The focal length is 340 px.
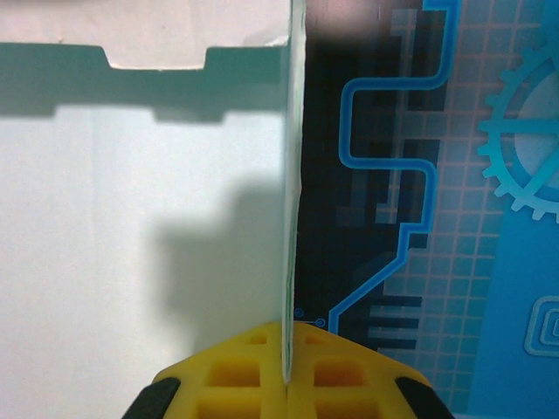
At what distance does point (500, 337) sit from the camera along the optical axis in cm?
58.7

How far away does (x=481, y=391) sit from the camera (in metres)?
0.619

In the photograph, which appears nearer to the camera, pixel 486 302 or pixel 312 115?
pixel 312 115

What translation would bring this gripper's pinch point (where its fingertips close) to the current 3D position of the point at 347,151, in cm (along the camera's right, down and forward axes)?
(10.0, -12.9, 43.2)

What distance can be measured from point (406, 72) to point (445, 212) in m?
0.223

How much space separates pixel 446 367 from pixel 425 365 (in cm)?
3.7

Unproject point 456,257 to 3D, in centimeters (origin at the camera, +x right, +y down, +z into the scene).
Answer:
(28.7, 7.2, 55.5)

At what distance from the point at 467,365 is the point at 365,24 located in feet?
1.950

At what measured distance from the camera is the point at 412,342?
1.989 ft

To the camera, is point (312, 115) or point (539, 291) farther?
point (539, 291)

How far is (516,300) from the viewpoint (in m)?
0.565

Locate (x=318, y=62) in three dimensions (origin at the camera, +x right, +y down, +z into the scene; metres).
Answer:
(0.054, -0.218, 0.492)

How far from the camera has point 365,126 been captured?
512 millimetres

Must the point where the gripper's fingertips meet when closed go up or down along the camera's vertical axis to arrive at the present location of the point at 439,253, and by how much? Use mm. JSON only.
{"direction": "down", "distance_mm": 32}

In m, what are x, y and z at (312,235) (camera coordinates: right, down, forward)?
(0.052, 0.037, 0.567)

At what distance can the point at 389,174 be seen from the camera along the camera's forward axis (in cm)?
52.9

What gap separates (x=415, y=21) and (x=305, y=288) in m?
0.440

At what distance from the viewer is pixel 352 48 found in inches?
19.03

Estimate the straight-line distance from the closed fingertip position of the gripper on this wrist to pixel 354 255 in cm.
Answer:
49.4

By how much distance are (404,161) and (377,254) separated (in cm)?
15.6

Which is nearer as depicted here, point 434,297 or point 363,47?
point 363,47

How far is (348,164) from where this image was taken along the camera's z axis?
1.739 ft

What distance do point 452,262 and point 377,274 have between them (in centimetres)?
12.1

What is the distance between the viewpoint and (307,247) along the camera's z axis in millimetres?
574
